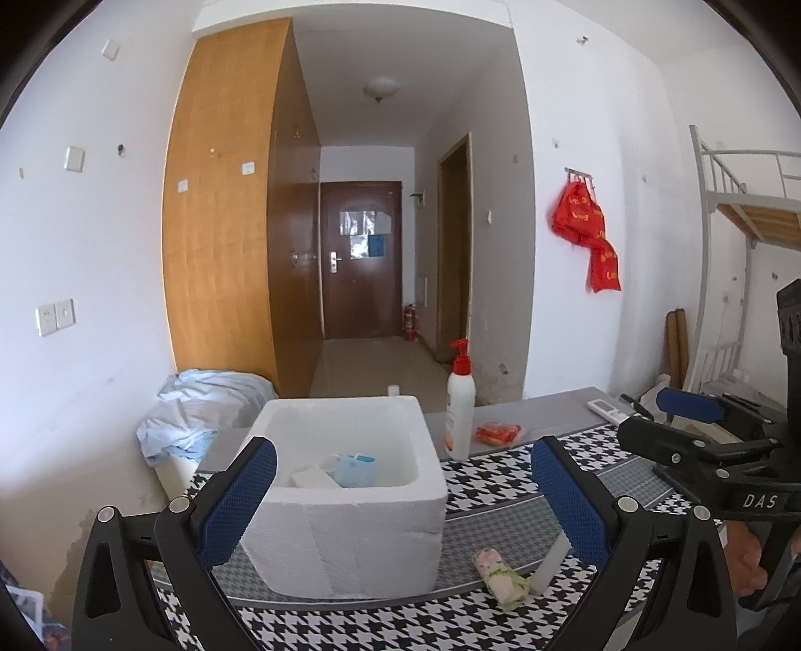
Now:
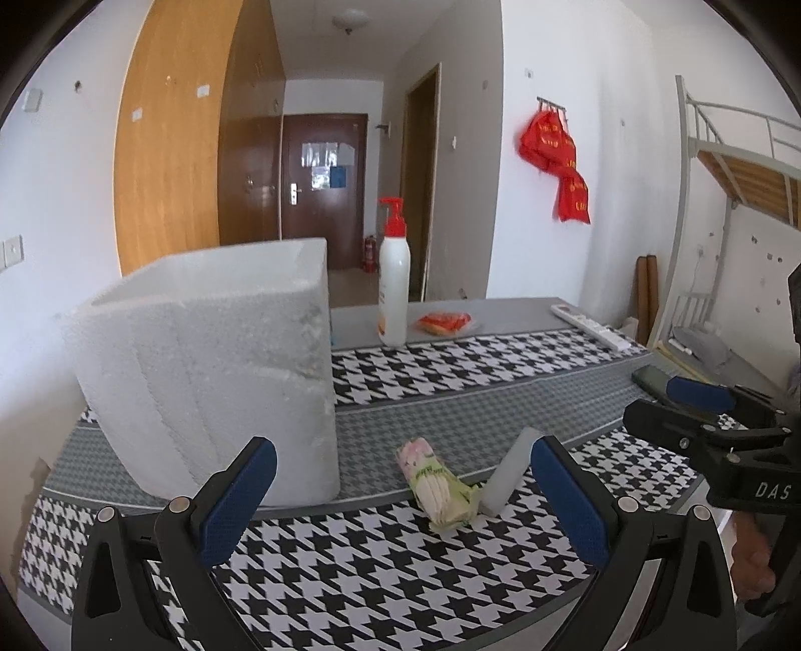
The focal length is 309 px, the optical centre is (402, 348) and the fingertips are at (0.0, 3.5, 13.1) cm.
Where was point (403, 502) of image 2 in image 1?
[478, 590]
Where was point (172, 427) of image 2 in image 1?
[327, 562]
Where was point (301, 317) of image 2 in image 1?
[439, 510]
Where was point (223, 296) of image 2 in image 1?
[387, 501]
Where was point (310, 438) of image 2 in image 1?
[428, 563]
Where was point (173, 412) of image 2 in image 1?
[331, 555]
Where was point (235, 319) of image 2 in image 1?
[394, 512]
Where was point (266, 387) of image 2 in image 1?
[405, 541]
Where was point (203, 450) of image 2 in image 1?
[347, 573]
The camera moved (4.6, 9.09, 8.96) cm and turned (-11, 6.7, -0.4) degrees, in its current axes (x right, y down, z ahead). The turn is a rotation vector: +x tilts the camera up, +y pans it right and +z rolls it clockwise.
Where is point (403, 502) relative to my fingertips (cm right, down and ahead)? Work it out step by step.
In image 1: (478, 590)
Lens distortion: too large to triangulate
Depth ≈ 21.0 cm
Right of the camera ≈ 0.1 cm
Down from the camera ≈ 11.5 cm
Offset = (right, down, depth) - fingertips = (0.1, 11.5, 21.0) - (0.0, 3.5, 13.1) = (0.1, 8.0, 7.9) cm
Between the fingers? no
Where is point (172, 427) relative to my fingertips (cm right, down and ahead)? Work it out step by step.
In image 1: (327, 562)
Lens distortion: too large to triangulate
Depth ≈ 14.2 cm
Right of the camera ≈ -13.8 cm
Down from the camera ≈ 4.7 cm
Offset = (right, down, depth) - fingertips = (-13.8, 4.7, 14.2) - (0.0, 3.5, 13.1) = (-13.8, 1.2, 1.1) cm
Between the fingers? no
